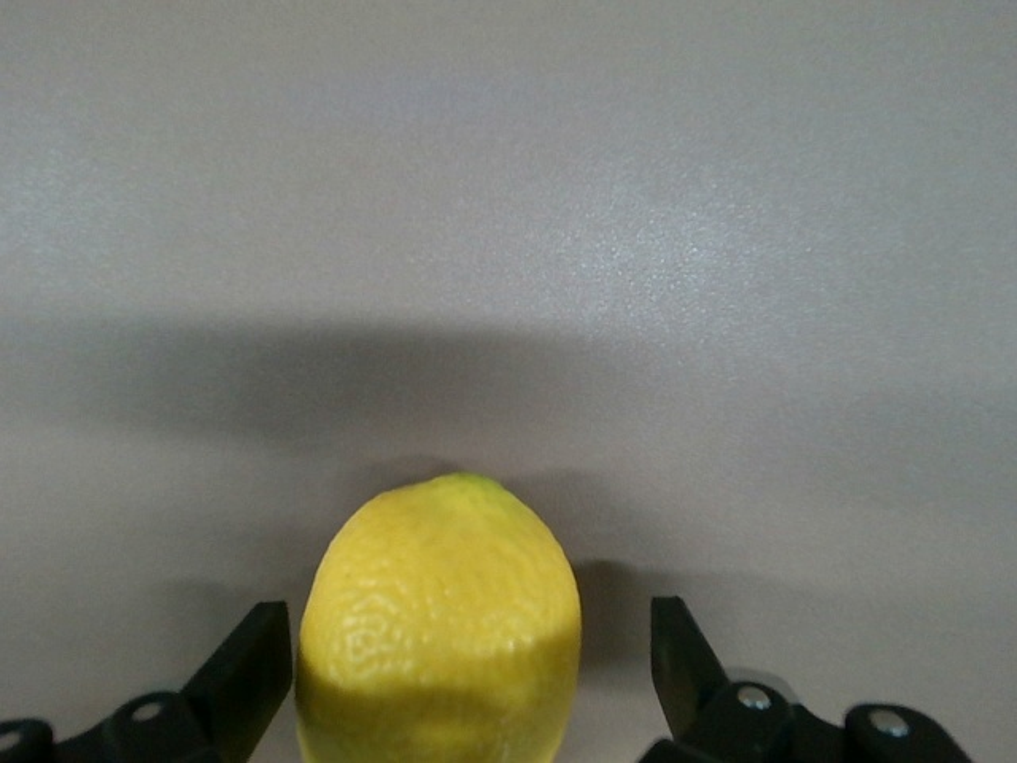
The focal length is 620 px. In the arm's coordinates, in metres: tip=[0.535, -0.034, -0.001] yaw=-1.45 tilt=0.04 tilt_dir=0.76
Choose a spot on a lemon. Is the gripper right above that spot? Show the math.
Lemon: at (439, 655)
Going straight down, the gripper lands at: (472, 607)
Error right in the picture ≈ -0.001 m
Error up in the picture ≈ 0.013 m (measured in the arm's xy plane; from this camera angle, the point appears below the landing spot)
Picture right, in the arm's axes = (cos(yaw), sin(yaw)) = (cos(-1.45), sin(-1.45)) = (0.121, -0.993)
Picture up, in the arm's axes = (-sin(yaw), cos(yaw)) = (0.993, 0.121)
Move = error right · picture right + error up · picture up = -0.001 · (0.121, -0.993) + 0.013 · (0.993, 0.121) = (0.013, 0.003) m
New position = tip + move = (0.535, -0.034) + (0.013, 0.003) = (0.548, -0.031) m
Distance to move = √(0.013² + 0.003²) = 0.013 m
Lined up (within 0.02 m)? 0.013 < 0.02, so yes
